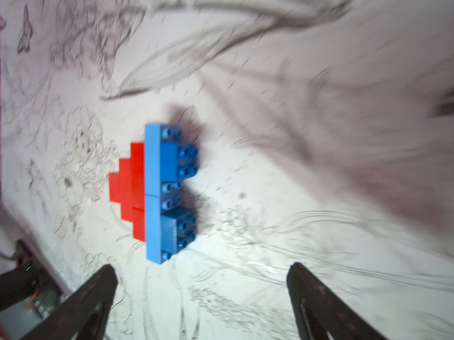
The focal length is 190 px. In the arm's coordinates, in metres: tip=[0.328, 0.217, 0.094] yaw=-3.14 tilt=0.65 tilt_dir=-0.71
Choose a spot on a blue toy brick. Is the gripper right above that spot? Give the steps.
Blue toy brick: at (178, 220)
Where the gripper would land: (251, 222)
Error right in the image ≈ -0.061 m
Error up in the image ≈ -0.001 m
Image right, in the arm's axes = (cos(yaw), sin(yaw)) = (cos(-3.14), sin(-3.14)) = (-1.000, -0.002)
Image up, in the arm's axes = (-sin(yaw), cos(yaw)) = (0.002, -1.000)
Move = error right × image right + error up × image up = -0.061 × (-1.000, -0.002) + (-0.001) × (0.002, -1.000) = (0.061, 0.001) m
Goal = tip + move = (0.328, 0.217) + (0.061, 0.001) = (0.389, 0.218) m
Distance to move = √(0.061² + 0.001²) = 0.061 m
Lined up (within 0.02 m)? 0.061 ≥ 0.02, so no
